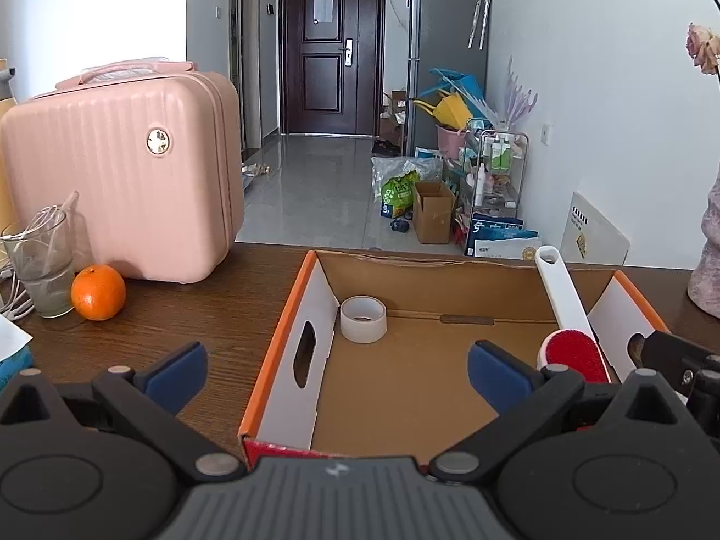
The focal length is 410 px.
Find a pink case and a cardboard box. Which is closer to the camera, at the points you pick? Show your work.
Pink case: at (165, 216), depth ≈ 41.0 cm
Cardboard box: at (434, 201), depth ≈ 216.1 cm
Depths: 41.0 < 216.1
Answer: pink case
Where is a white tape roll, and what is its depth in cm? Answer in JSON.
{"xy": [363, 315], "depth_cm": 40.6}
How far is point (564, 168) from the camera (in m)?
1.439
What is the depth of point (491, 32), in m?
2.446
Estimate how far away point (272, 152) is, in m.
3.991
